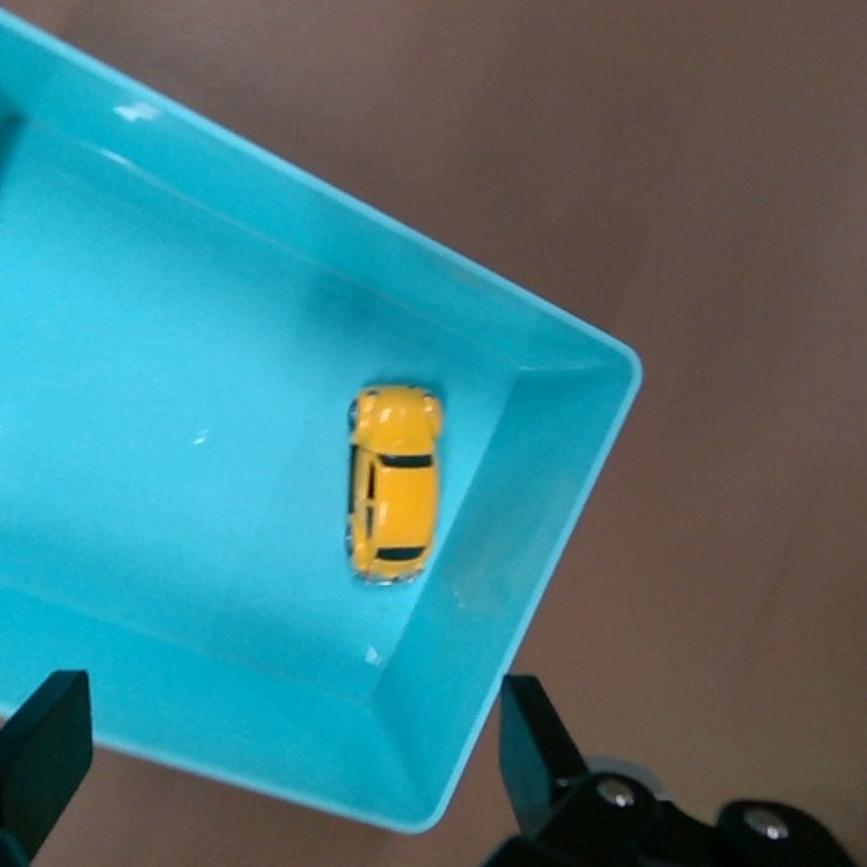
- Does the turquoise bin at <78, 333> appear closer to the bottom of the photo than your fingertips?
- no
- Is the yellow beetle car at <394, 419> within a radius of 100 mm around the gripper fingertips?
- no
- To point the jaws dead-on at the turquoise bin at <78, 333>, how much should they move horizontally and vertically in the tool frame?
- 0.123 m to the left and 0.089 m up
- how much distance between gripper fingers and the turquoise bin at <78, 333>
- about 0.251 m
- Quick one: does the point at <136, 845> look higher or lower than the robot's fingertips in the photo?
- lower
